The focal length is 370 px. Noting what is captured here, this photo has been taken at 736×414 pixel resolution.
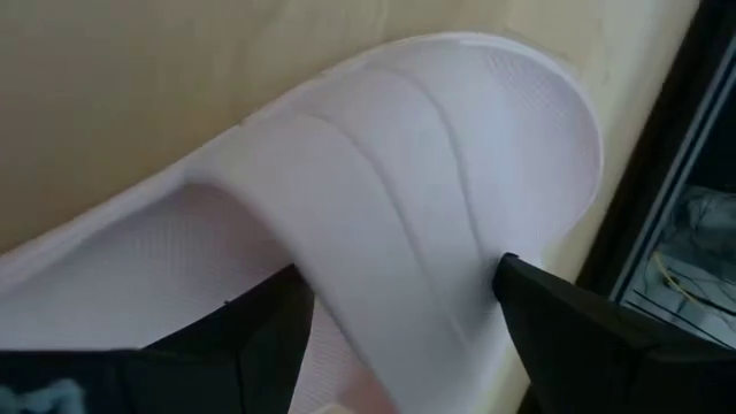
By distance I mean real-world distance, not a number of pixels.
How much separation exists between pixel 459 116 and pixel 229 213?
6.6cm

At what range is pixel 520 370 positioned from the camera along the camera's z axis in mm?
209

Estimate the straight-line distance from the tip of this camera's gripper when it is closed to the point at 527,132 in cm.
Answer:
6.2

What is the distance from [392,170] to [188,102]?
0.056m

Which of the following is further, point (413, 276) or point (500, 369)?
point (500, 369)

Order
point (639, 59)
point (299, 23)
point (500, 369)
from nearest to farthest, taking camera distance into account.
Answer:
1. point (299, 23)
2. point (639, 59)
3. point (500, 369)

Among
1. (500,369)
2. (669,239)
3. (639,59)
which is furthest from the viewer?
(669,239)

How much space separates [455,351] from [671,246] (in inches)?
100.61

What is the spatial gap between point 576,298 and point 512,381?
16.0cm

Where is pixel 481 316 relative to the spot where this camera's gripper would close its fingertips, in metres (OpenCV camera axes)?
(0.023, 0.013, 0.000)

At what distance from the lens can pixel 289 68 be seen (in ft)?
0.338

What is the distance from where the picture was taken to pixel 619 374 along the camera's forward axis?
0.060m

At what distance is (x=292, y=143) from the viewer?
0.084 metres

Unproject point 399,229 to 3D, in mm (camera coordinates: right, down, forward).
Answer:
(8, 5, 93)

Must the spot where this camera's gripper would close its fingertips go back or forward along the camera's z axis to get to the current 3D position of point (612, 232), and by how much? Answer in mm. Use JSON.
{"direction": "forward", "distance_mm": 85}

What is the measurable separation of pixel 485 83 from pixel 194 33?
0.261 feet

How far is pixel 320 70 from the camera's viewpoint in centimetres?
10.6

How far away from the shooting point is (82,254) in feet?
0.279

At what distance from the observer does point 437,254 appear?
3.93 inches

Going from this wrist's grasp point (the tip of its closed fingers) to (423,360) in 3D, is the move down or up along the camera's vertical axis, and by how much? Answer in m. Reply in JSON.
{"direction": "down", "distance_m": 0.023}

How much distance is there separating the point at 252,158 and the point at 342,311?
0.040 m

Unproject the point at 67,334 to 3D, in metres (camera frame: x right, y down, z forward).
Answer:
(-0.074, 0.031, 0.090)

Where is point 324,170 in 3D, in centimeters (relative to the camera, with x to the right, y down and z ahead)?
(-1.0, -0.9, 8.4)

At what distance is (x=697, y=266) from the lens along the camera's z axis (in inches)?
77.71

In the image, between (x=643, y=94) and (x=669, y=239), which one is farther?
(x=669, y=239)

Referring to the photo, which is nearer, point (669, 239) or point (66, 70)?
point (66, 70)

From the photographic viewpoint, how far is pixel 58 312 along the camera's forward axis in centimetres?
8.7
